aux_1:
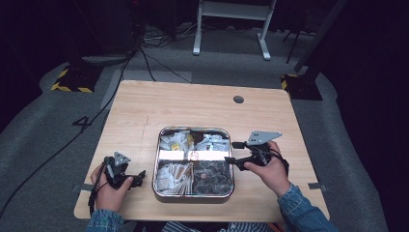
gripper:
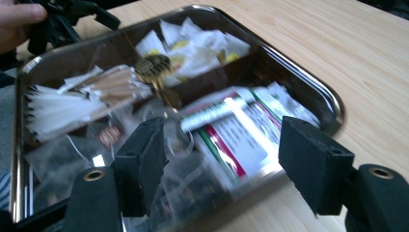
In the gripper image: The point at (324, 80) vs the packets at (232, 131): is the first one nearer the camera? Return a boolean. false
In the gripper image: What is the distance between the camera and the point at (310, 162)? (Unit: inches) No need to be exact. 3
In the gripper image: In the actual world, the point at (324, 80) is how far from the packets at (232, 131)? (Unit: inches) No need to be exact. 7
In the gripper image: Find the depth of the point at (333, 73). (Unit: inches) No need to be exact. 11
